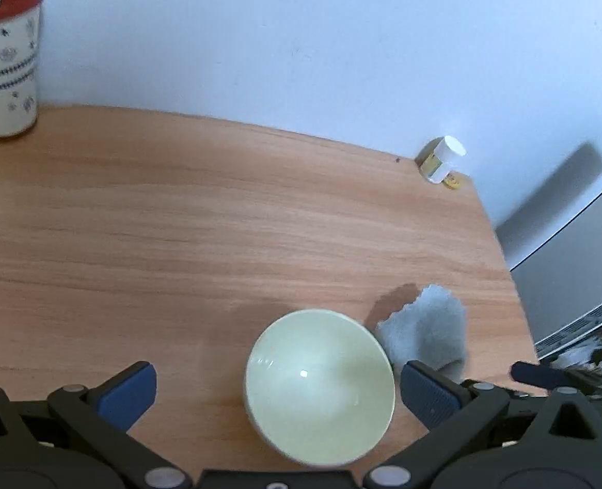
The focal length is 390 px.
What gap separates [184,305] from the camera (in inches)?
13.01

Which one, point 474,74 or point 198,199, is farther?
point 474,74

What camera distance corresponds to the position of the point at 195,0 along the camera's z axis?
33.8cm

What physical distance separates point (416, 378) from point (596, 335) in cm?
71.6

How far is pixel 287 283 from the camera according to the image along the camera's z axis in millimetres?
385

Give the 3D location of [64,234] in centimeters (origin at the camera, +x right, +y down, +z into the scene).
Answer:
(-22.3, -1.2, 31.7)

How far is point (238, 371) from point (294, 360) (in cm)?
5.1

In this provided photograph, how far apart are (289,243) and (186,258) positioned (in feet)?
0.370

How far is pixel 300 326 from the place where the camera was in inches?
11.87

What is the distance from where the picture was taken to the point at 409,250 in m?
0.479

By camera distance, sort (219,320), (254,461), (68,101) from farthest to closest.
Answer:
(68,101)
(219,320)
(254,461)

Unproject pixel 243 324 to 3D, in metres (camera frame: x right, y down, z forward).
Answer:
(-0.052, 0.072, 0.344)

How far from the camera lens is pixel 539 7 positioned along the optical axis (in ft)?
1.197

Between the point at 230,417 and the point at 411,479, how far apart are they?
26.8cm

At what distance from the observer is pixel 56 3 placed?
11.24 inches

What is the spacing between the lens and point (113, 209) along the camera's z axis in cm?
35.2

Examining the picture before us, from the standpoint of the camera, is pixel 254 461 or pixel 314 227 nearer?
pixel 254 461

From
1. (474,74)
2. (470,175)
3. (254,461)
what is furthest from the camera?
(470,175)

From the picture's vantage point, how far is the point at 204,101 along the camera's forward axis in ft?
1.494

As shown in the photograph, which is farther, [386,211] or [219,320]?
[386,211]

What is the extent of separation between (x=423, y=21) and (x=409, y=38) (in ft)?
0.099

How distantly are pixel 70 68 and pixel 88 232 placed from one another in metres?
0.209

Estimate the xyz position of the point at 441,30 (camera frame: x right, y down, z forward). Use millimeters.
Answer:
(177, -268, 406)
